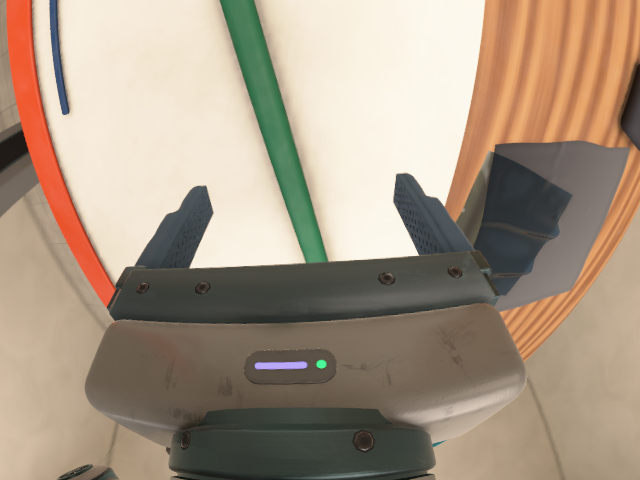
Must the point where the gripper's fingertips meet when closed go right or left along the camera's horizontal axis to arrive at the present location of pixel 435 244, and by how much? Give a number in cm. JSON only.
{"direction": "right", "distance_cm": 5.8}

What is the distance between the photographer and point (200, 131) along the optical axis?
250 millimetres

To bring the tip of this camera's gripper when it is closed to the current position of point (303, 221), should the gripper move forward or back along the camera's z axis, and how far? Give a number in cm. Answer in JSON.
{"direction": "forward", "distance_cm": 13.7}

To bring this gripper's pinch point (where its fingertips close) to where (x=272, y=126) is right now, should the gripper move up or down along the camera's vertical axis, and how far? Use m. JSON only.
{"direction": "up", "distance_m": 0.073}

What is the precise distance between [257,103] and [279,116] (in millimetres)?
23

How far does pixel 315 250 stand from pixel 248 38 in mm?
233

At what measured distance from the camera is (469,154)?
0.947ft

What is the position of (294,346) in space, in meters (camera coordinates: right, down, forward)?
(-0.005, 0.023, 0.057)

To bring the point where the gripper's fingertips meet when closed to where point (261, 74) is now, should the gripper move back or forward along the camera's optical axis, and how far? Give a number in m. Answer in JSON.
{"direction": "forward", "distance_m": 0.042}

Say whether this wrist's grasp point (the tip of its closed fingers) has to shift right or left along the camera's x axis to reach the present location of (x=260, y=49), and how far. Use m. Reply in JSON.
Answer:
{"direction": "left", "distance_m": 0.038}

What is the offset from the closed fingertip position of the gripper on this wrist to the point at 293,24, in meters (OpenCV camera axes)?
(-0.012, -0.160, 0.032)

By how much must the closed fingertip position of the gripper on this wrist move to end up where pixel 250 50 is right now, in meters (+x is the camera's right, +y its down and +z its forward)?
(-0.046, -0.128, 0.028)

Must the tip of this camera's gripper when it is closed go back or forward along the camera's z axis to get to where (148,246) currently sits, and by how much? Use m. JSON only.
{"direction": "back", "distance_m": 0.053}

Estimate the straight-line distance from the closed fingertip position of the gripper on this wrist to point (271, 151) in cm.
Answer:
10.9

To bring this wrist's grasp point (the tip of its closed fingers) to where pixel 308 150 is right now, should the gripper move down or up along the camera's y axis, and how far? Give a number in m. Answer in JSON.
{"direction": "up", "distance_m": 0.062}

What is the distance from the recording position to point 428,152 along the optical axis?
0.907ft

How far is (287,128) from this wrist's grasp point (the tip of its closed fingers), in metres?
0.108

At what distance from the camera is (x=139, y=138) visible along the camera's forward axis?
24.5 cm

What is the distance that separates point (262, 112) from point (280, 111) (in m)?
0.016

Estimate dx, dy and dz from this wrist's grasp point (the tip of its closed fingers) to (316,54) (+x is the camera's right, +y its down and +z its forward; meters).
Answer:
(0.008, -0.138, 0.051)
